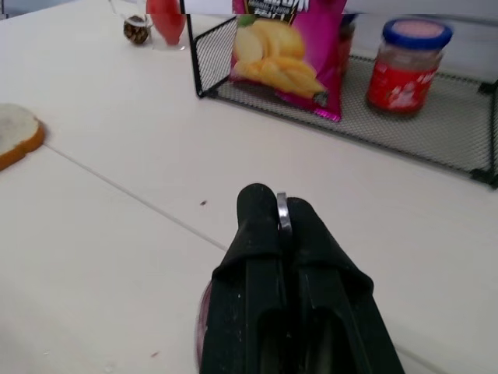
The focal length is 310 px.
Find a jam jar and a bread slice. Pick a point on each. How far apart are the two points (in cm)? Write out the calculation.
Jam jar: at (410, 51), depth ~ 26.6 cm
Bread slice: at (21, 132), depth ~ 28.4 cm
Offset across the image ~ 35.8 cm
Depth offset = 28.4 - 26.6 = 1.8 cm
Total distance = sqrt(offset across the image**2 + depth offset**2) = sqrt(35.8**2 + 1.8**2) = 35.8 cm
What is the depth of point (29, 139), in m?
0.279
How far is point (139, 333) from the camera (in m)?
0.168
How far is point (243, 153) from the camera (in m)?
0.278
